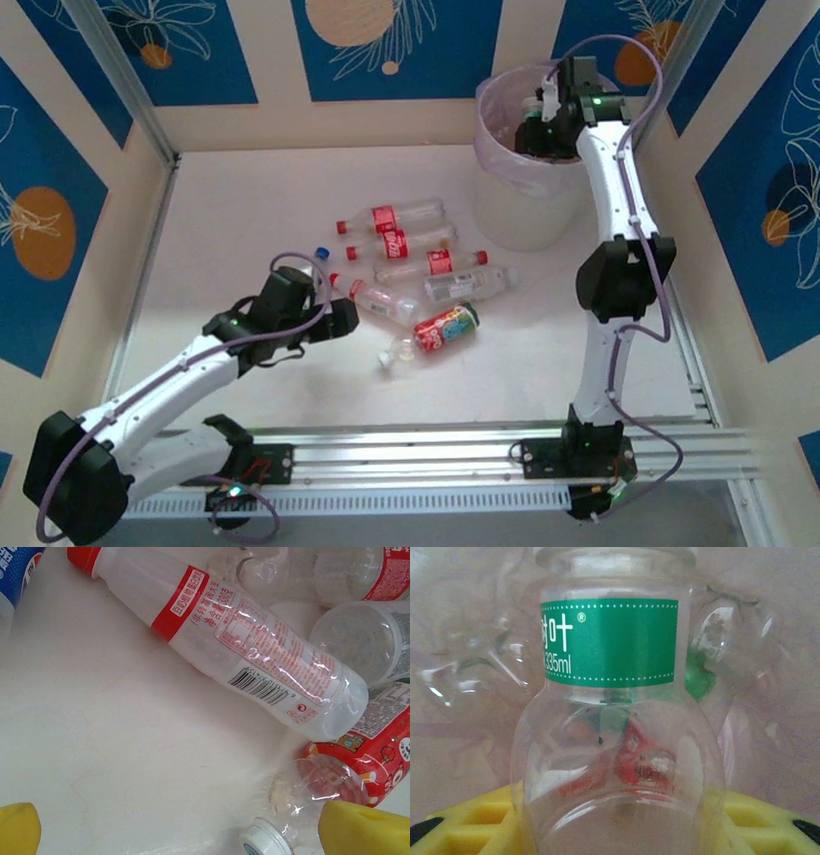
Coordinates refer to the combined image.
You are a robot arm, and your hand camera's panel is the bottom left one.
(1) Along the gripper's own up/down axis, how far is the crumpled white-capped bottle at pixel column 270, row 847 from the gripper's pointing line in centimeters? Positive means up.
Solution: -8.3
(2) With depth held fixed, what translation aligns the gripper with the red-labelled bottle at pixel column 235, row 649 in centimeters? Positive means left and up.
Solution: -3.3, +2.8
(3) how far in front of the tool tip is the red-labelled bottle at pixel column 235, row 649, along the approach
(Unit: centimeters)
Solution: 9.8
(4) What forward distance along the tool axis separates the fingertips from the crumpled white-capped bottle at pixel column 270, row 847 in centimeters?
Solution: 5.6
